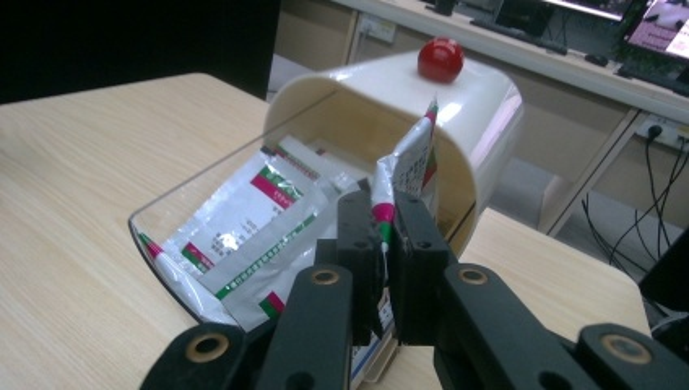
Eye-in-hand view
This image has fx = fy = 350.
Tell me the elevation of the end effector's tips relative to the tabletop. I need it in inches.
approx. 7.7 inches
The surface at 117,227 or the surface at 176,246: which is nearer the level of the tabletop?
the surface at 117,227
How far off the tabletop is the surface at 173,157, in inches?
approx. 0.0 inches
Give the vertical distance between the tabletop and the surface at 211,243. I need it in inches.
approx. 5.1 inches
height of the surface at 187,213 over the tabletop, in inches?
approx. 5.3 inches
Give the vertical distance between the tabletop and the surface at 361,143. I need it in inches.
approx. 6.0 inches
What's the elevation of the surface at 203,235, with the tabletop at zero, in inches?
approx. 5.1 inches
